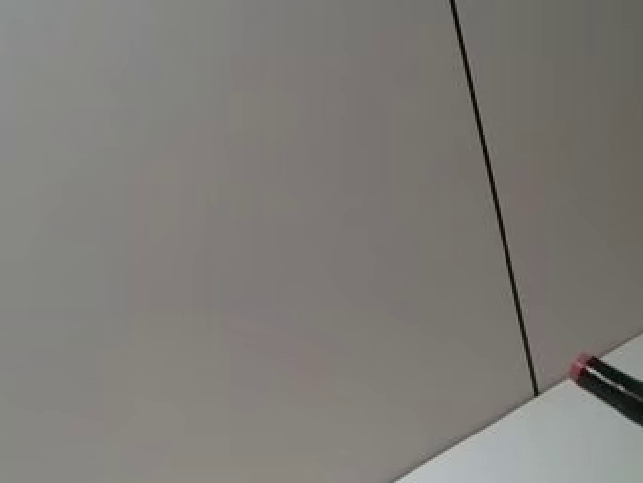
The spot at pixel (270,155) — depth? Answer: 0.486 metres, roughly.
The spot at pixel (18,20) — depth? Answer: 0.412 metres, roughly.
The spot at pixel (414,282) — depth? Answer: 0.548 metres, roughly.
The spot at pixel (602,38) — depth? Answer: 0.595 metres, roughly.
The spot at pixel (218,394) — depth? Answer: 0.491 metres, roughly.
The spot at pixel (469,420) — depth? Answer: 0.591 metres, roughly.
